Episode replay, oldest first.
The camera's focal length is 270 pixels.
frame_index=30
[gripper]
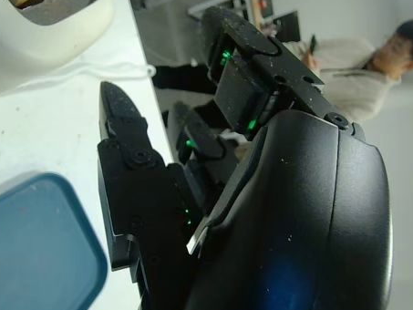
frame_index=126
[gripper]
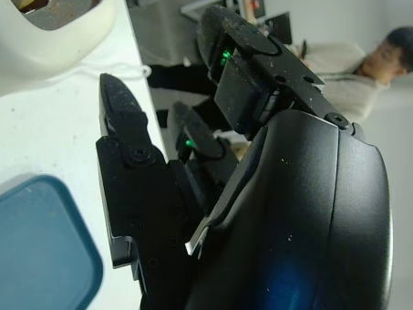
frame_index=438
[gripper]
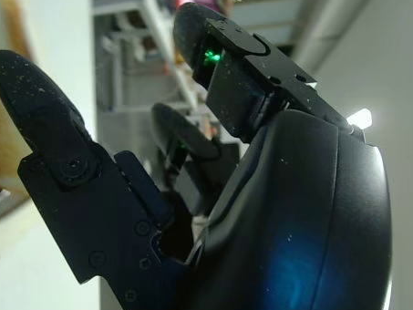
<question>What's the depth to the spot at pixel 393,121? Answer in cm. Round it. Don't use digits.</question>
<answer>three hundred sixteen centimetres</answer>
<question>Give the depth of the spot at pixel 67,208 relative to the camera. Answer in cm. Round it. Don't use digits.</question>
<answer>seven centimetres</answer>
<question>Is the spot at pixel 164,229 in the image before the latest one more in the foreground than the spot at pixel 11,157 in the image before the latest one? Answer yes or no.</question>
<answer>yes</answer>
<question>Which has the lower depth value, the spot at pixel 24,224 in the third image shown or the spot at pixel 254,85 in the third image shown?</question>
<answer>the spot at pixel 254,85 in the third image shown</answer>
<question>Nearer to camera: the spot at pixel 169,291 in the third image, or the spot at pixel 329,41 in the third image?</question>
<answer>the spot at pixel 169,291 in the third image</answer>
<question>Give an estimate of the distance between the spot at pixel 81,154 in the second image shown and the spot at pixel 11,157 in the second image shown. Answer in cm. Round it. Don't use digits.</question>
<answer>nine centimetres</answer>
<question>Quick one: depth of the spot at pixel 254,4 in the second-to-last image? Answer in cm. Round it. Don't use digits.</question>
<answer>three hundred forty centimetres</answer>
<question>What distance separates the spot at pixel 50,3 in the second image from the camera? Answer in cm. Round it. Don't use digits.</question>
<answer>fourteen centimetres</answer>
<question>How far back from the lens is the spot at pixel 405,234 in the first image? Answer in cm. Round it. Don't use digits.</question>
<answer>three hundred sixteen centimetres</answer>
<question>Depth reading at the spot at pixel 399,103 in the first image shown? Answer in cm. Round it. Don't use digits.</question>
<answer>three hundred eight centimetres</answer>
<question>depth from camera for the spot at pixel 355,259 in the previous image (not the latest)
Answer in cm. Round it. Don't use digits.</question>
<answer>six centimetres</answer>
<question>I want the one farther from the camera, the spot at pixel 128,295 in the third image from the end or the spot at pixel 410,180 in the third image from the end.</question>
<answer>the spot at pixel 410,180 in the third image from the end</answer>
